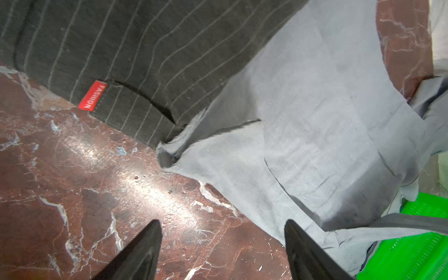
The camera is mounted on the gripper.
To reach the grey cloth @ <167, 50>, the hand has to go left.
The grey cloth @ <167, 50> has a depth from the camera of eleven centimetres.
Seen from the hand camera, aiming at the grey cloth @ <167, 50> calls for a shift up.
